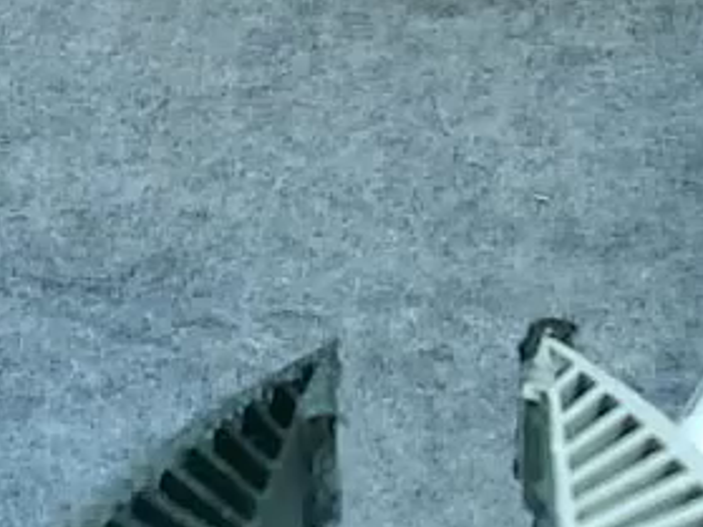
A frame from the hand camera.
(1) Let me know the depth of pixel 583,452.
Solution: 4.3 inches.
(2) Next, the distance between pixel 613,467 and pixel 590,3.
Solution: 6.9 inches.
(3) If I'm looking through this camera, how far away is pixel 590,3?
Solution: 10.1 inches.
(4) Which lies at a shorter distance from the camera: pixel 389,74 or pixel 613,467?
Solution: Pixel 613,467.
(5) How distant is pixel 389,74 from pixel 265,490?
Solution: 6.3 inches.
